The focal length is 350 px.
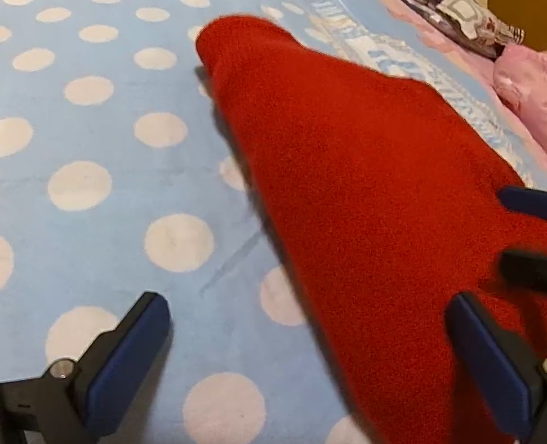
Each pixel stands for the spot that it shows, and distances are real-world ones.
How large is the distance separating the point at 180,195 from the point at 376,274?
9.6 centimetres

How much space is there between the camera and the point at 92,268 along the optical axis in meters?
0.122

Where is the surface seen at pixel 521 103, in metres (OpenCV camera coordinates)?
(0.493, -0.233, 0.527)

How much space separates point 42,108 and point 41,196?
0.202 ft

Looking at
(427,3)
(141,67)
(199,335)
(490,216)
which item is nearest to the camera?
(199,335)

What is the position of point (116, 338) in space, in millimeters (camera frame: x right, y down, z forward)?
(-45, 33, 87)

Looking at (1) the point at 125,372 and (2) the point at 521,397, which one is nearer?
(2) the point at 521,397

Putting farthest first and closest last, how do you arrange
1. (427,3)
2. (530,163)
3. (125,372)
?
(427,3), (530,163), (125,372)

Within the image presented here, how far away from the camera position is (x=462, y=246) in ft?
0.424

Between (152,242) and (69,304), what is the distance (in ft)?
0.149

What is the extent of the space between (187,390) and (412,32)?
729 millimetres

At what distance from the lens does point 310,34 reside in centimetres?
32.7

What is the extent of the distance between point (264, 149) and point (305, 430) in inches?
4.82

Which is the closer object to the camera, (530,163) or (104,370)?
(104,370)

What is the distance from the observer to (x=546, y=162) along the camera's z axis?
1.550 feet

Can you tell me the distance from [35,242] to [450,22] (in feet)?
3.446

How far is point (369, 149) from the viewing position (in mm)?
146

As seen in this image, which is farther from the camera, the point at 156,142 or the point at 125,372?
the point at 156,142

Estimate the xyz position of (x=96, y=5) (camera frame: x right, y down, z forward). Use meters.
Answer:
(-0.159, -0.181, 0.225)

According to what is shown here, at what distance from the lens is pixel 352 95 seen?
0.173 meters

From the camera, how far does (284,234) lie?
149 millimetres

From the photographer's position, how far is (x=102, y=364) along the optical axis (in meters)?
0.075

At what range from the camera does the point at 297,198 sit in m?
0.145
